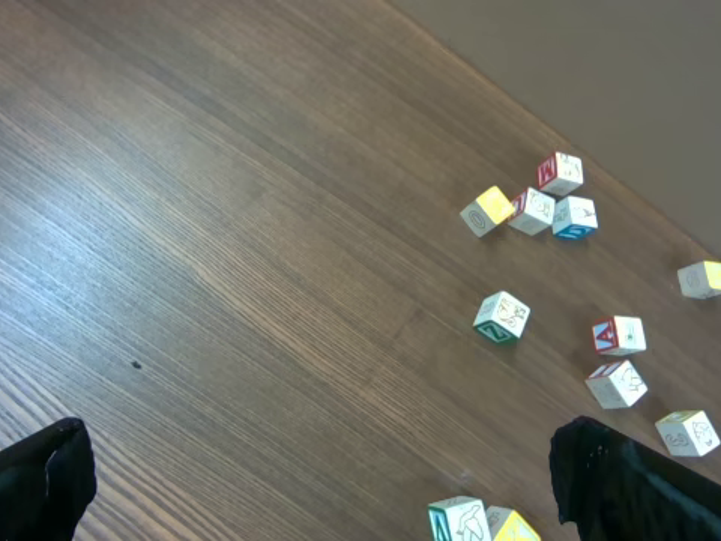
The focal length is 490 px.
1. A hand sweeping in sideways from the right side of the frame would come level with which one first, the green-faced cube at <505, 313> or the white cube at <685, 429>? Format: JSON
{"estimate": "the white cube"}
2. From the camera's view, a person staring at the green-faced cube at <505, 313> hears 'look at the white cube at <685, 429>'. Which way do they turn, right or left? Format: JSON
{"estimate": "right"}
